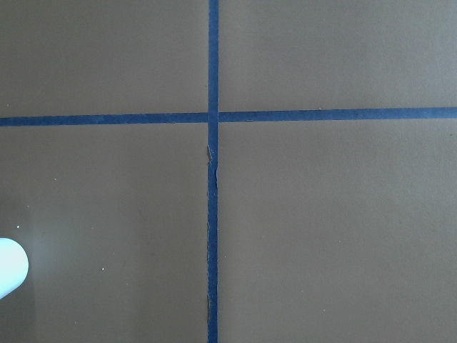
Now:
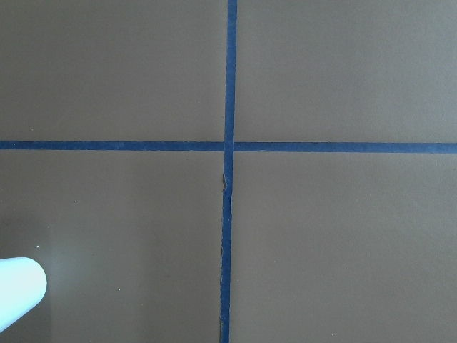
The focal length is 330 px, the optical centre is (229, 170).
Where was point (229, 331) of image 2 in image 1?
[217, 308]
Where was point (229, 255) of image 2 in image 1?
[216, 231]
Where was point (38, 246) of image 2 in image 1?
[18, 227]
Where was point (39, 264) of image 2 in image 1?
[20, 245]
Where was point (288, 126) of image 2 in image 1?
[275, 94]
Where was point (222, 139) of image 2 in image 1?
[206, 110]
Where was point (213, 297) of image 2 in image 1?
[200, 274]
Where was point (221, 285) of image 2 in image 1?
[208, 262]
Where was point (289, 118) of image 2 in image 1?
[276, 86]
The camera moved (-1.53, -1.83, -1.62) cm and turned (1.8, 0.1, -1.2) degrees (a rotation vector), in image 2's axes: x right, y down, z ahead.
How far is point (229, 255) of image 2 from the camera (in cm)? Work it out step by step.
Same point in image 1: (216, 231)
Lens distortion: small
Without the rotation = (216, 231) rotated by (-1.8, -0.1, 1.2) degrees = (214, 241)
Shift in x = 214 - 229 = -15 px
Pixels from centre = 214 - 229 = -15 px
Depth = (focal length * move right - pixels from centre * move ahead) / shift = (330 * (-1.53) - (-15) * (-1.62)) / (-15) = (-504.9 - 24.3) / (-15) = -529.2 / (-15) = 35.3 cm
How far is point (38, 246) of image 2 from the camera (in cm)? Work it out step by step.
Same point in image 1: (18, 227)
Lens distortion: small
Without the rotation = (18, 227) rotated by (-1.8, -0.1, 1.2) degrees = (15, 233)
Shift in x = 15 - 38 = -23 px
Pixels from centre = 15 - 229 = -214 px
Depth = (focal length * move right - pixels from centre * move ahead) / shift = (330 * (-1.53) - (-214) * (-1.62)) / (-23) = (-504.9 - 346.68) / (-23) = -851.58 / (-23) = 37.0 cm
